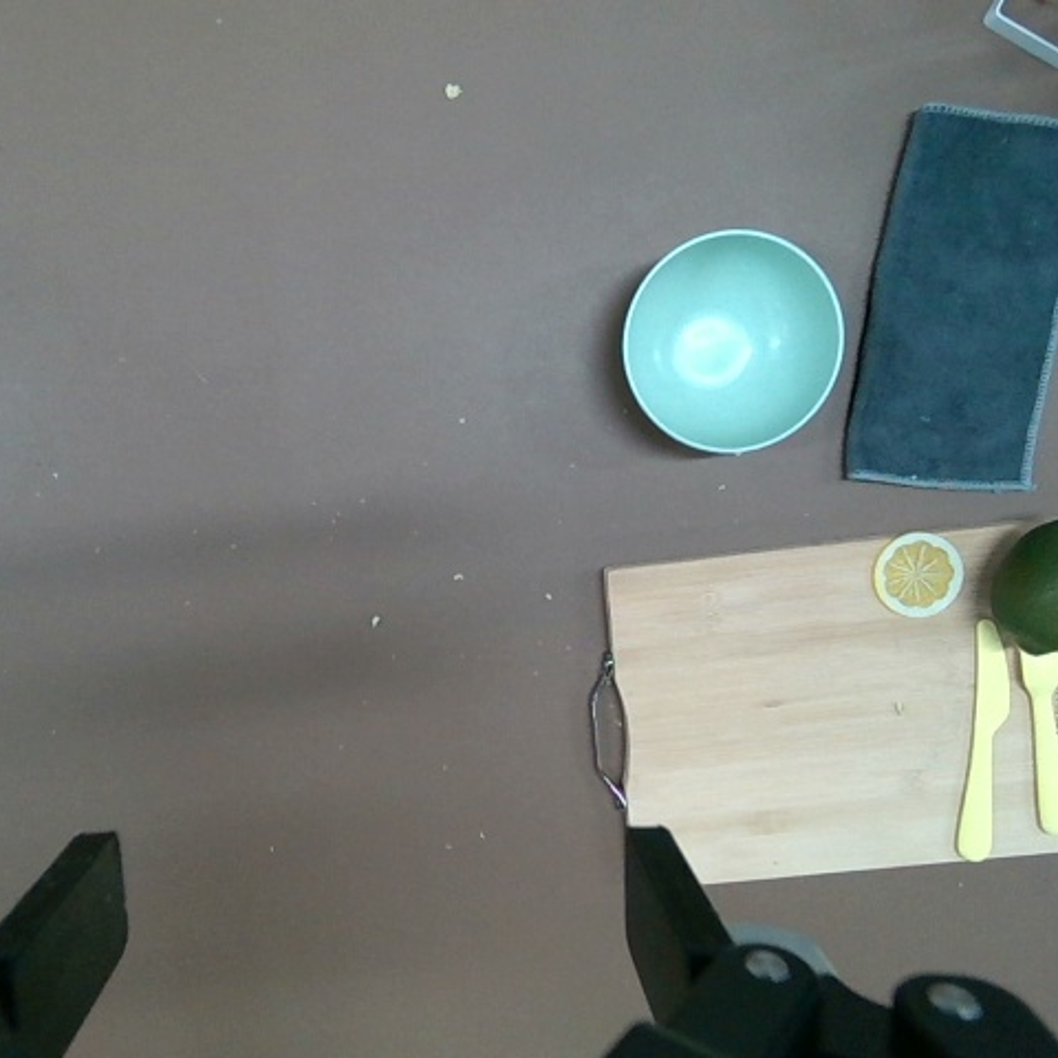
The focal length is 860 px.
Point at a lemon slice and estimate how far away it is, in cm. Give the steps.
Location: (920, 567)
Endpoints: (873, 574), (962, 574)
Size in the image = 962 - 873 = 89 px
Actual size ~ 5.9 cm
Distance = focal length * actual size / size in the image = 860 * 5.9 / 89 = 57.0 cm
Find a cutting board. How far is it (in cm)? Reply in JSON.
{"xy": [796, 715], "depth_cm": 58.8}
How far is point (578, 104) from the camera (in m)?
0.548
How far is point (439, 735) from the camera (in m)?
0.612
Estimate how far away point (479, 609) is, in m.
0.598
